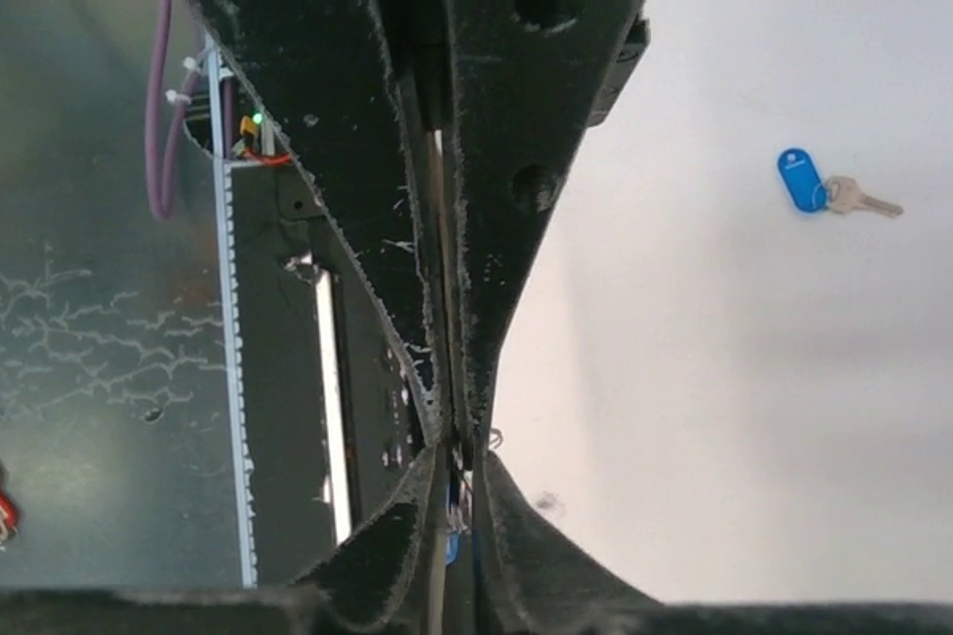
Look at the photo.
What distance lies between the dark blue oblong plastic tag at (798, 170) and the tips of the gripper? In mm, please. 425mm
